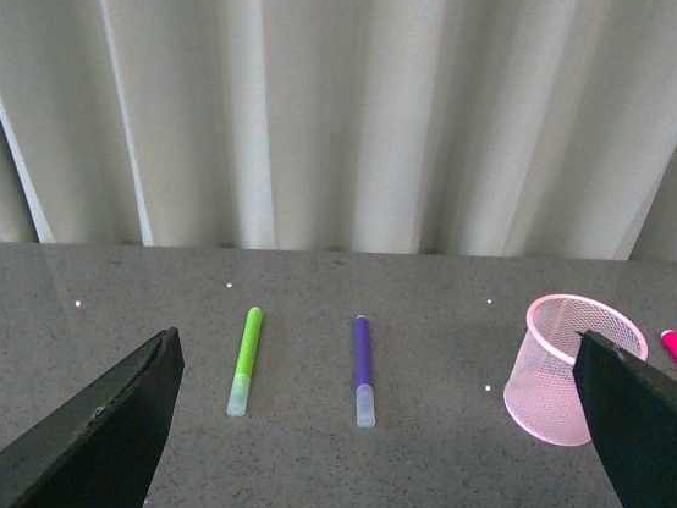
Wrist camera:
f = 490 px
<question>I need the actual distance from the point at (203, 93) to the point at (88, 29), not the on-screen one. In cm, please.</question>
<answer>13.7 cm.</answer>
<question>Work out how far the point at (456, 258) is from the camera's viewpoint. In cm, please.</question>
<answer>65.7 cm.</answer>
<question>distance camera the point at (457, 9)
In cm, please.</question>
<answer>50.7 cm.</answer>
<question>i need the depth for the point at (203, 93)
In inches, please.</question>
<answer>22.4 in.</answer>
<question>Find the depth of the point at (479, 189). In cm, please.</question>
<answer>63.2 cm.</answer>
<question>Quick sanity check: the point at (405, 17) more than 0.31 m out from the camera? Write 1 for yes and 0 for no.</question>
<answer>1</answer>
